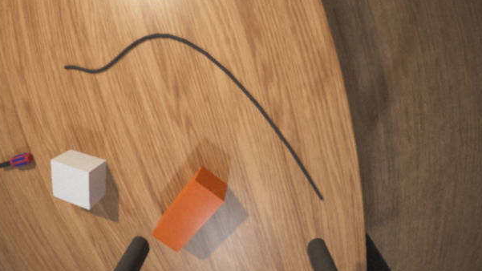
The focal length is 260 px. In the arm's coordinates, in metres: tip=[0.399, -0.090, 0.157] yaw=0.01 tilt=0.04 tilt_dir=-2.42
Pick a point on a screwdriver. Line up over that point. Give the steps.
Screwdriver: pixel (18, 160)
Where the gripper would land: (235, 182)
Gap right in the image ≈ -0.292 m
Gap up in the image ≈ 0.022 m
Image right, in the arm's axes = (cos(yaw), sin(yaw)) = (cos(0.01), sin(0.01)) = (1.000, 0.010)
Image up, in the arm's axes = (-sin(yaw), cos(yaw)) = (-0.010, 1.000)
Move = gap right × image right + gap up × image up = -0.292 × (1.000, 0.010) + 0.022 × (-0.010, 1.000) = (-0.292, 0.019) m
New position = tip + move = (0.399, -0.090) + (-0.292, 0.019) = (0.107, -0.071) m
Distance to move = √((-0.292)² + 0.019²) = 0.293 m
Lined up already (within 0.02 m)? 0.293 ≥ 0.02, so no
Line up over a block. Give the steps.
Block: pixel (191, 209)
Where the gripper would land: (235, 182)
Gap right in the image ≈ -0.040 m
Gap up in the image ≈ -0.013 m
Image right, in the arm's axes = (cos(yaw), sin(yaw)) = (cos(0.01), sin(0.01)) = (1.000, 0.010)
Image up, in the arm's axes = (-sin(yaw), cos(yaw)) = (-0.010, 1.000)
Move = gap right × image right + gap up × image up = -0.040 × (1.000, 0.010) + (-0.013) × (-0.010, 1.000) = (-0.040, -0.013) m
New position = tip + move = (0.399, -0.090) + (-0.040, -0.013) = (0.359, -0.103) m
Distance to move = √((-0.040)² + (-0.013)²) = 0.042 m
Lined up already (within 0.02 m)? 0.042 ≥ 0.02, so no
